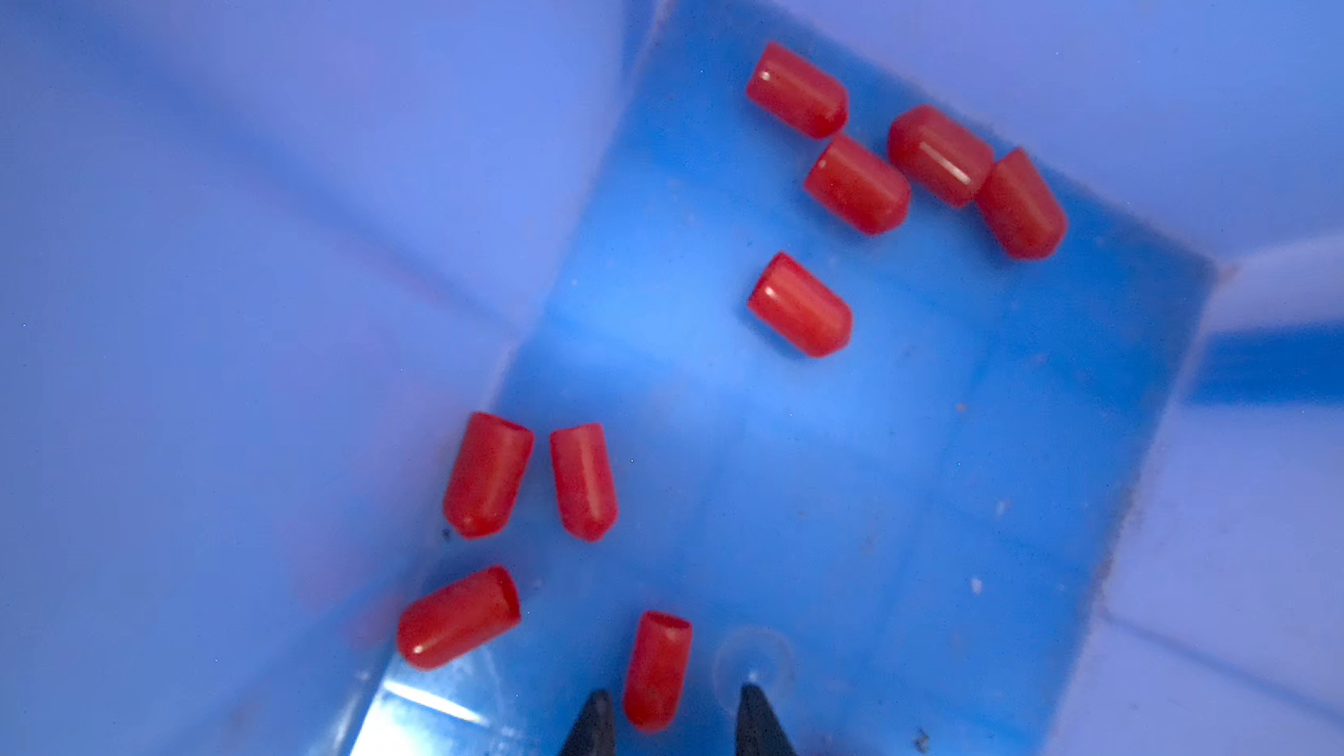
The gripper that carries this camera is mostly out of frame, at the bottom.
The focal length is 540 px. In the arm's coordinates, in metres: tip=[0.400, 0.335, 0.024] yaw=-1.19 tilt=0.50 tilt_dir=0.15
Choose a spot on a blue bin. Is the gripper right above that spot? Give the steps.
Blue bin: at (1071, 547)
Going straight down, the gripper lands at: (683, 707)
Gap right in the image: about 0.080 m
Gap up in the image: about 0.025 m
Image right, in the arm's axes = (cos(yaw), sin(yaw)) = (cos(-1.19), sin(-1.19)) = (0.372, -0.928)
Image up, in the arm's axes = (-sin(yaw), cos(yaw)) = (0.928, 0.372)
Move = gap right * image right + gap up * image up = 0.080 * (0.372, -0.928) + 0.025 * (0.928, 0.372) = (0.053, -0.065) m
Goal = tip + move = (0.400, 0.335) + (0.053, -0.065) = (0.453, 0.270) m
Distance to move = sqrt(0.053^2 + (-0.065)^2) = 0.084 m
Lined up (within 0.02 m)? 0.084 >= 0.02, so no
